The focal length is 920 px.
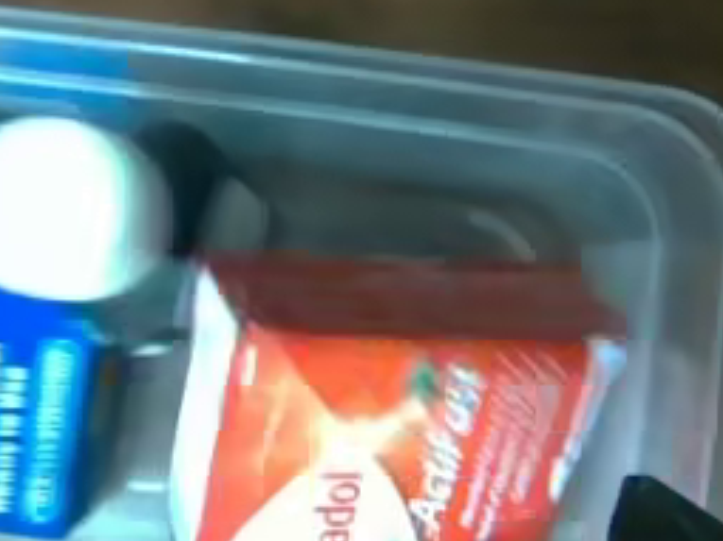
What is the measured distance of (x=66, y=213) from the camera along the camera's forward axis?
0.145m

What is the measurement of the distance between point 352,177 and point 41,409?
0.343 feet

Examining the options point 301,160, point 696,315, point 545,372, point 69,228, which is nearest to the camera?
point 69,228

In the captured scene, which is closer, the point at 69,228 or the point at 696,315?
the point at 69,228

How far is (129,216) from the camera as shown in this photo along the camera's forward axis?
14.9 centimetres

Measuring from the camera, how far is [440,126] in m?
0.188

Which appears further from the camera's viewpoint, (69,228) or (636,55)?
(636,55)

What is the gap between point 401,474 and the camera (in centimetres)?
19.1

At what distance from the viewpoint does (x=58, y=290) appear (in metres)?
0.148

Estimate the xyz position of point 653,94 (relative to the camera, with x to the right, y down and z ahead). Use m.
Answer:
(0.049, -0.030, 0.160)

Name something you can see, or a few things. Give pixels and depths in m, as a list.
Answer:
- red-and-white box (392, 414): 0.189 m

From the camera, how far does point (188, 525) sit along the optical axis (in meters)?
0.196

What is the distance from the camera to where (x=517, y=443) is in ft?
0.634

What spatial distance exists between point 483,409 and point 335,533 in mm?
39

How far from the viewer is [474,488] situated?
0.194 meters

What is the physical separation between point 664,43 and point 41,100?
0.550 feet

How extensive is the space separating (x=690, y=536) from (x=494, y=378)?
0.107m

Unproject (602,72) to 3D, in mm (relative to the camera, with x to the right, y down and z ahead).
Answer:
(66, -55, 260)
